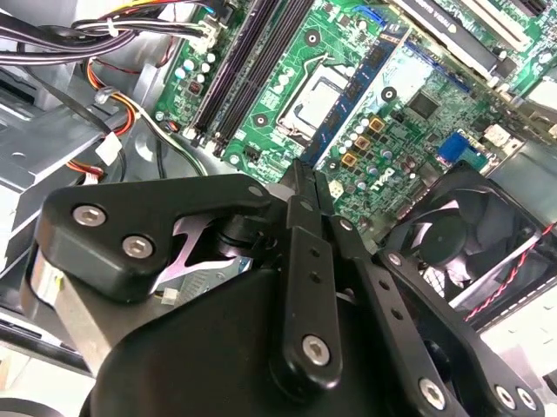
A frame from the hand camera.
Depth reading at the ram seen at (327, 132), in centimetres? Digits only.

18.4

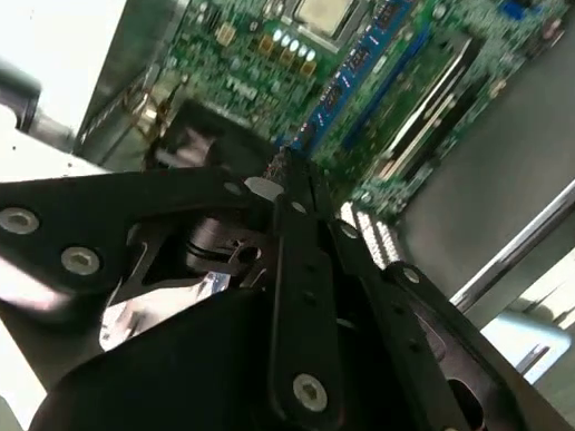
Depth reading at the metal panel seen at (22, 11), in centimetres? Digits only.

19.0

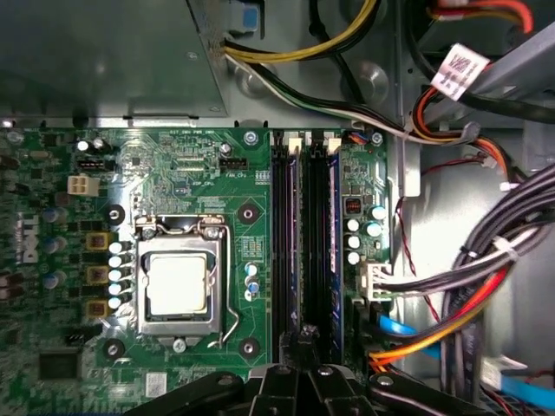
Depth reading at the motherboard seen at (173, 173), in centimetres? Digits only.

19.5

